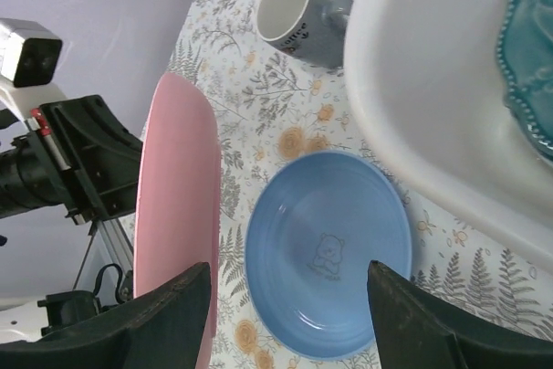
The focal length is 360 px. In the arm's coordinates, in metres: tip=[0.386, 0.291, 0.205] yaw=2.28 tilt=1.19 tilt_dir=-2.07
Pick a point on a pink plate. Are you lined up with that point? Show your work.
Pink plate: pixel (179, 187)
Where the gripper would land if lowered straight down: (446, 279)
Offset right in the picture ~ -0.034 m
Offset up in the picture ~ 0.034 m
Picture right, in the arm's axes = (cos(yaw), sin(yaw)) = (cos(2.28), sin(2.28)) = (-0.651, 0.759)
Picture up, in the arm's axes = (-sin(yaw), cos(yaw)) = (-0.759, -0.651)
Move = offset right * picture right + offset up * picture up = -0.034 * (-0.651, 0.759) + 0.034 * (-0.759, -0.651) = (-0.004, -0.048) m
New position = tip + move = (0.386, 0.291) + (-0.004, -0.048) = (0.382, 0.243) m
Length of the move = sqrt((-0.004)**2 + (-0.048)**2) = 0.048 m
Lined up (within 0.02 m)? 0.048 >= 0.02, so no
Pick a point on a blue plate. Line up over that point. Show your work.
Blue plate: pixel (329, 215)
Where the gripper would land if lowered straight down: (446, 279)
Offset right in the picture ~ -0.109 m
Offset up in the picture ~ 0.065 m
Picture right, in the arm's axes = (cos(yaw), sin(yaw)) = (cos(2.28), sin(2.28)) = (-0.651, 0.759)
Picture up, in the arm's axes = (-sin(yaw), cos(yaw)) = (-0.759, -0.651)
Move = offset right * picture right + offset up * picture up = -0.109 * (-0.651, 0.759) + 0.065 * (-0.759, -0.651) = (0.022, -0.125) m
New position = tip + move = (0.386, 0.291) + (0.022, -0.125) = (0.408, 0.166) m
Length of the move = sqrt(0.022**2 + (-0.125)**2) = 0.127 m
Lined up already (within 0.02 m)? 0.127 >= 0.02, so no
